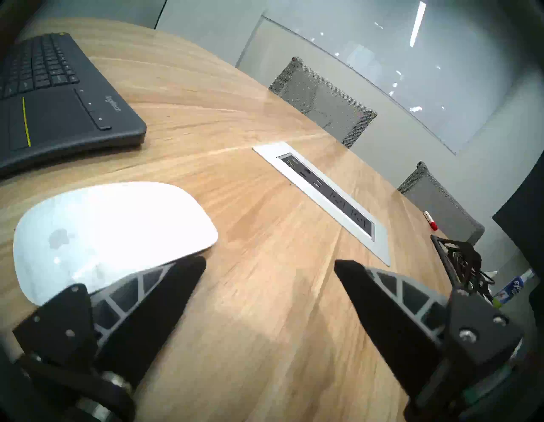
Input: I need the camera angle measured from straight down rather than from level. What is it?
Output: 57 degrees.
